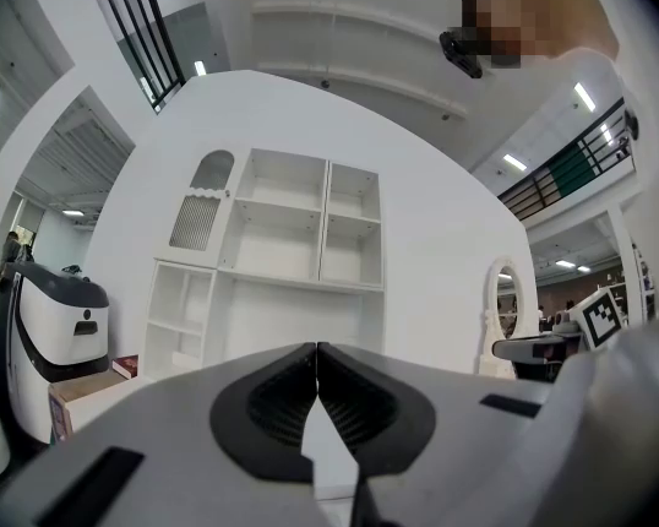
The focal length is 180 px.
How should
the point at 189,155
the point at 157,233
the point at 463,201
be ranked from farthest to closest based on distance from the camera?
the point at 463,201 → the point at 189,155 → the point at 157,233

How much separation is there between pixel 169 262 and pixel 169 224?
169 mm

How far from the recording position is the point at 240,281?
90.9 cm

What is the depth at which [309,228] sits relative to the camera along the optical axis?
0.963m

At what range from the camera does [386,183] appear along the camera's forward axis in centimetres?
121.6

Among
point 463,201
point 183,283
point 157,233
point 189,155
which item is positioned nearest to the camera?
point 183,283

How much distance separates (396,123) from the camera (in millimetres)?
3859

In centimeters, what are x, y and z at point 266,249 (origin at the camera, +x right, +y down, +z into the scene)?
(-33.2, -7.4, 93.4)

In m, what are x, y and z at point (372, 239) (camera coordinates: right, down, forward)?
(0.217, -0.118, 0.910)

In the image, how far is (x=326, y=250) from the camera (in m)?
1.010

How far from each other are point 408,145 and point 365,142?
423mm

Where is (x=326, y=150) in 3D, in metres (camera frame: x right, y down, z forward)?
(-0.010, -0.817, 1.199)

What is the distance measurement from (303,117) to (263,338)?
5.410 feet

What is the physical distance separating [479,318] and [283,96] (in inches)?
96.21

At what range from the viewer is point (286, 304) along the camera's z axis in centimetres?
93.1

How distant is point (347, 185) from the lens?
1.041 metres

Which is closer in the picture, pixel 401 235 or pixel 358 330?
pixel 358 330

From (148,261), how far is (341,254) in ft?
3.799

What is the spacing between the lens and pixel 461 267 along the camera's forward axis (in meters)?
1.170

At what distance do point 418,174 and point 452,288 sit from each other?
2.901 ft

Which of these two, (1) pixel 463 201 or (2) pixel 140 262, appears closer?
(2) pixel 140 262

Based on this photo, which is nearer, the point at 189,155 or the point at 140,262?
the point at 140,262

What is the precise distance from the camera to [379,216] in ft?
2.870
